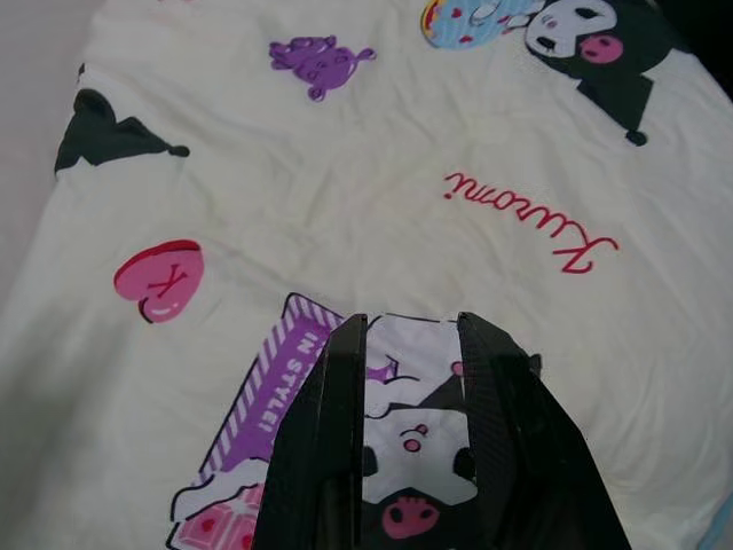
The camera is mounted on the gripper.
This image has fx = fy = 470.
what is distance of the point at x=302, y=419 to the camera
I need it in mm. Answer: 76 millimeters
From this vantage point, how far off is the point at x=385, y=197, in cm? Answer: 40.7 centimeters
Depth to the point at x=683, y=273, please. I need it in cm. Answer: 35.6 centimeters
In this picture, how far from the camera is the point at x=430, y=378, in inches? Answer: 12.6 inches
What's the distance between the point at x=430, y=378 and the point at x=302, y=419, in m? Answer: 0.255 meters
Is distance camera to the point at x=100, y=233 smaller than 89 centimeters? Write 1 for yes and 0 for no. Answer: 1
